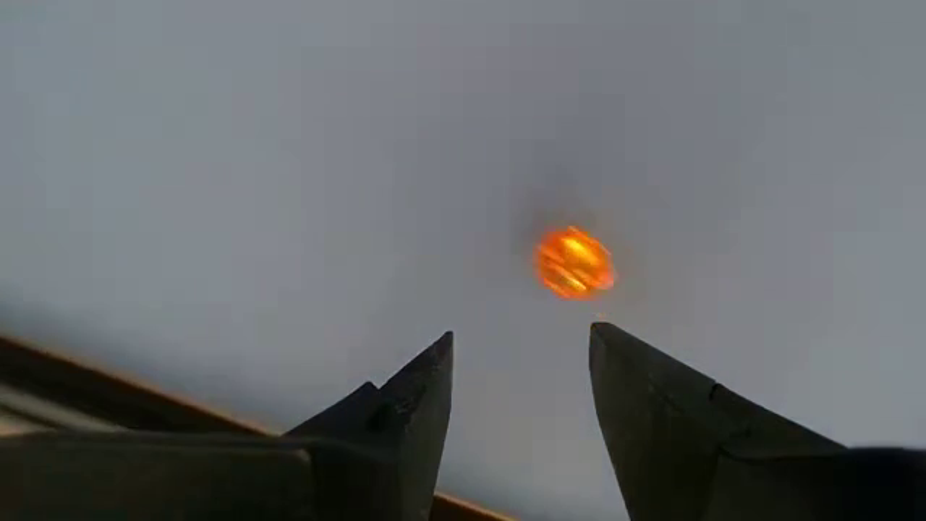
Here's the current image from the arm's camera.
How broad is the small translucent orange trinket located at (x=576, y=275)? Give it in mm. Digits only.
25
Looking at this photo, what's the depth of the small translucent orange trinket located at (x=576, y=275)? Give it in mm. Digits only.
153
